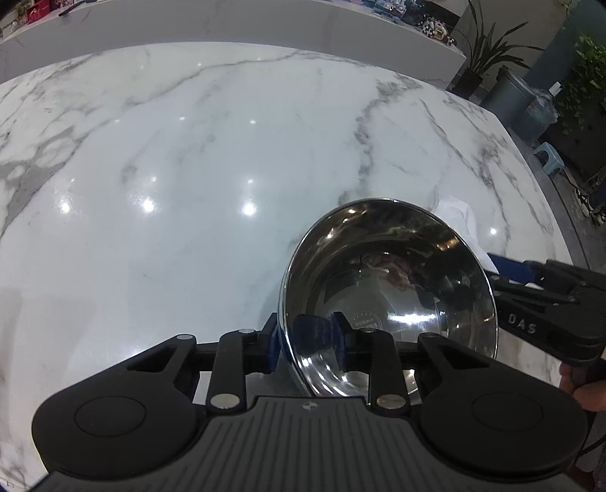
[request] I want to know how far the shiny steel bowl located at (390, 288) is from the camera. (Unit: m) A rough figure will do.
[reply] 0.16
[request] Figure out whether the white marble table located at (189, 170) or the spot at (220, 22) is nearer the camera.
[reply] white marble table located at (189, 170)
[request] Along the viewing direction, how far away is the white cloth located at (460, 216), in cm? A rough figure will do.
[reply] 23
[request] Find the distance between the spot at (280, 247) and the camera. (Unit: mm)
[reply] 198
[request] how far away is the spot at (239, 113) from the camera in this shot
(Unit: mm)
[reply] 249
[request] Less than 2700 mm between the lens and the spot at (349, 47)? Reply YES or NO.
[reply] YES
